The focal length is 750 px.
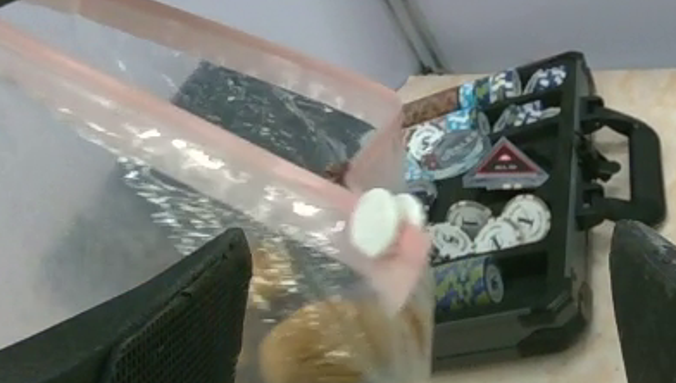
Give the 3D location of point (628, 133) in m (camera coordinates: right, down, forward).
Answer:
(0.249, -0.049, 0.612)

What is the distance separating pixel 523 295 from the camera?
0.513 m

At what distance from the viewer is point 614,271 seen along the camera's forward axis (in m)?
0.141

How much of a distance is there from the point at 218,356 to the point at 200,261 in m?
0.018

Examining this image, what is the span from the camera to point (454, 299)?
0.517 metres

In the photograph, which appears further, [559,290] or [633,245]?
[559,290]

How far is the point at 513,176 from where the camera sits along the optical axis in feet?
1.956

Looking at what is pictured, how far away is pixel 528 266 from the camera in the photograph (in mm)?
526

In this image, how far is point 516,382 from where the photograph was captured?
19.98 inches

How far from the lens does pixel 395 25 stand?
1.003 metres

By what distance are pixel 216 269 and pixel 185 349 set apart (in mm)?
18

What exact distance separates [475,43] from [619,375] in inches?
22.97

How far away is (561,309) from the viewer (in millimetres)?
473

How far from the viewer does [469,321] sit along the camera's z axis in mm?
503

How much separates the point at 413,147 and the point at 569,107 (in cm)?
15.0

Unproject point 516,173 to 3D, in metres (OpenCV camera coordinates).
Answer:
(0.147, -0.015, 0.599)

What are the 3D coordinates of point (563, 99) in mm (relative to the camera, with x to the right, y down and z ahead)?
(204, -83, 652)

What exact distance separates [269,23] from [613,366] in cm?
58.0
